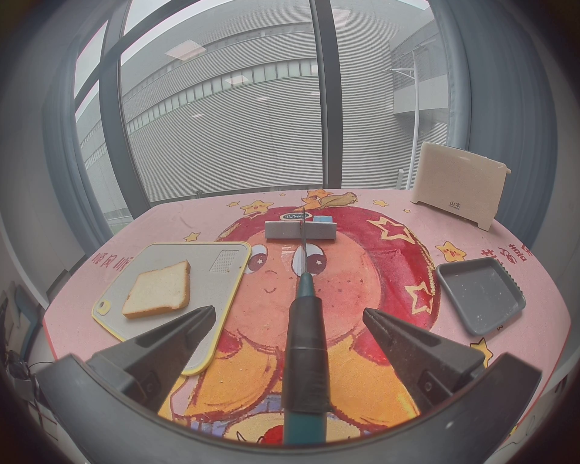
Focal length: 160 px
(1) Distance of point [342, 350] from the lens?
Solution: About 112 mm.
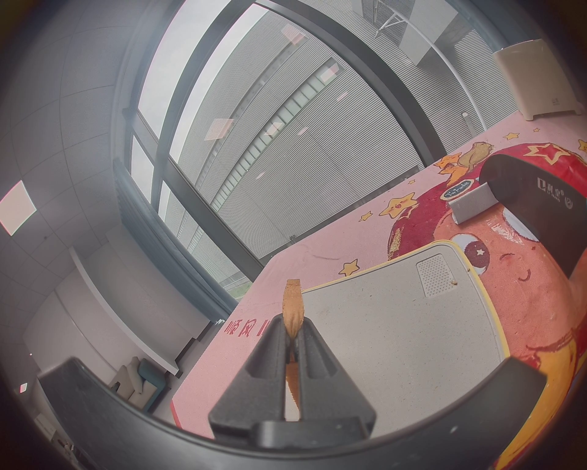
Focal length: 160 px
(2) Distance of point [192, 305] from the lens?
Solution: About 2672 mm.
